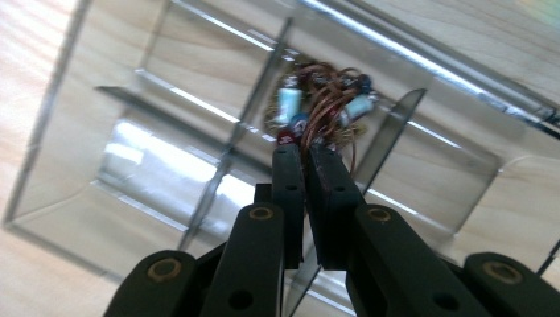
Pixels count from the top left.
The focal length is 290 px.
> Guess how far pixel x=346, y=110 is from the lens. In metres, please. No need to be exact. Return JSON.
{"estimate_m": 0.12}
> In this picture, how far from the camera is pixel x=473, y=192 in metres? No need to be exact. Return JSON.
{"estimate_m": 0.14}
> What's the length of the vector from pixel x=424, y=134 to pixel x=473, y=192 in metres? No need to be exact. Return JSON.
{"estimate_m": 0.04}
